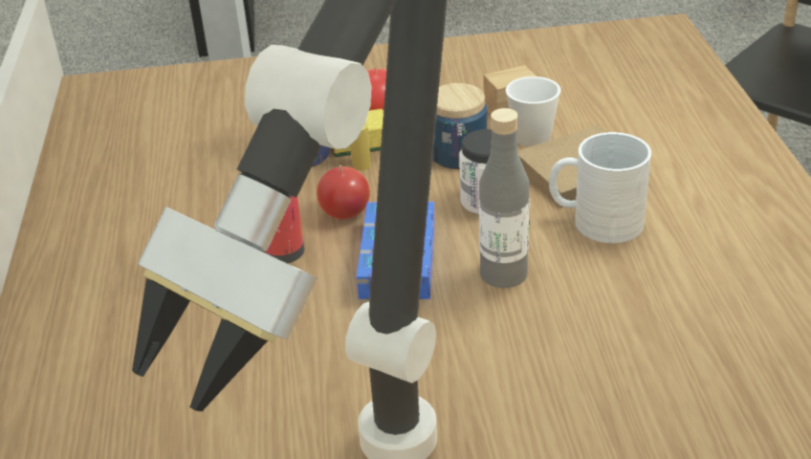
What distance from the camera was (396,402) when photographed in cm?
110.5

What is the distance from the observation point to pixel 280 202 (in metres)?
0.776

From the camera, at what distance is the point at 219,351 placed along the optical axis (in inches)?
29.52

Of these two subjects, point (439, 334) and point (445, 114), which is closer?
point (439, 334)

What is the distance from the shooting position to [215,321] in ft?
4.414

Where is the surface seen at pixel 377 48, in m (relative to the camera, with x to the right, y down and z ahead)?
(-0.049, -0.315, 1.914)

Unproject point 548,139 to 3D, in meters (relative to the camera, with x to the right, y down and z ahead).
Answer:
(0.213, -0.134, 1.635)

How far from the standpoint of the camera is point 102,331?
1342 millimetres

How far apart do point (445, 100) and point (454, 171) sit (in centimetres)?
10.5

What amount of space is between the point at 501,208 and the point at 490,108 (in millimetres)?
440

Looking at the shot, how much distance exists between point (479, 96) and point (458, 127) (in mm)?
57

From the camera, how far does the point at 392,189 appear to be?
3.286 feet

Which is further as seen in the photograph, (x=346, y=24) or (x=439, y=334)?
(x=439, y=334)

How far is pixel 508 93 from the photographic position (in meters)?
1.601

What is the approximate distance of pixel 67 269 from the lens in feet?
4.745

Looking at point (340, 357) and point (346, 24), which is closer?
point (346, 24)

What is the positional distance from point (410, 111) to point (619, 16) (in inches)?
125.01
